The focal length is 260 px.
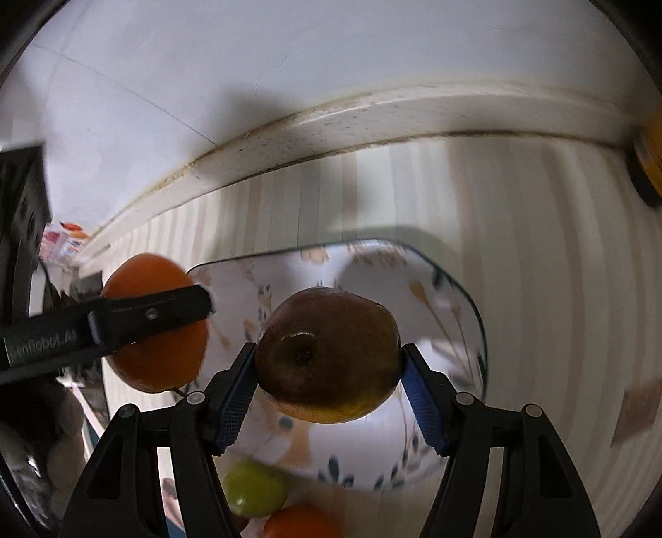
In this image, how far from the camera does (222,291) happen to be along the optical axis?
20.8 cm

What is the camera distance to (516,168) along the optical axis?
13.5 centimetres

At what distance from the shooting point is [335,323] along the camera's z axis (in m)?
0.09

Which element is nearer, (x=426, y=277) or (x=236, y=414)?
(x=236, y=414)

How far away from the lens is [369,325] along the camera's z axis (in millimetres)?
97

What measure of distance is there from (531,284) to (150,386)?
0.23 m

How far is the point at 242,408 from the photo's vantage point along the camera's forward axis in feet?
0.27

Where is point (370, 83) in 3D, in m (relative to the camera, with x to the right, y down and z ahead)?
(0.027, -0.133, 0.133)

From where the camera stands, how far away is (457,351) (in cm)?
12.5

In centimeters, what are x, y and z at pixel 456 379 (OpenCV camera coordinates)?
(7.1, 5.5, 12.4)

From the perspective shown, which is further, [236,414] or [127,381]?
[127,381]

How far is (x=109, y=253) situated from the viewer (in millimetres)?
397

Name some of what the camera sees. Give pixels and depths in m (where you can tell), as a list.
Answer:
- green fruit [255, 488]: 0.140 m
- dark red-brown apple [326, 355]: 0.089 m
- small orange fruit [301, 523]

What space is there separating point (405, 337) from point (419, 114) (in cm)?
15.3

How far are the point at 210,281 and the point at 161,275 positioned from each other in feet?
0.28

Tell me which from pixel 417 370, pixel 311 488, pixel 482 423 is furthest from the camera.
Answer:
pixel 311 488

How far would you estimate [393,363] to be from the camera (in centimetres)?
9.7

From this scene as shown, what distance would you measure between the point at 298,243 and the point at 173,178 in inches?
6.82
